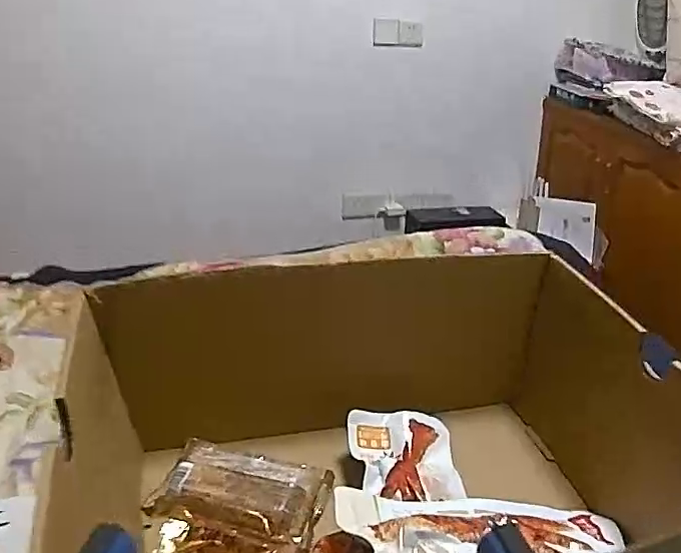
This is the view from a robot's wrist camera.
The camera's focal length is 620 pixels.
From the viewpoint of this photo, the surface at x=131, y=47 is 66.9 in away.
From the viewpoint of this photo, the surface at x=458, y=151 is 86.1 in away.
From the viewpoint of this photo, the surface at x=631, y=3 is 81.6 in away.
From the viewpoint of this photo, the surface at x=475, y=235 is 54.5 in away.
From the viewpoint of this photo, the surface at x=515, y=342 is 17.0 in away.
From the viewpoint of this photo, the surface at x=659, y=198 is 65.5 in away.
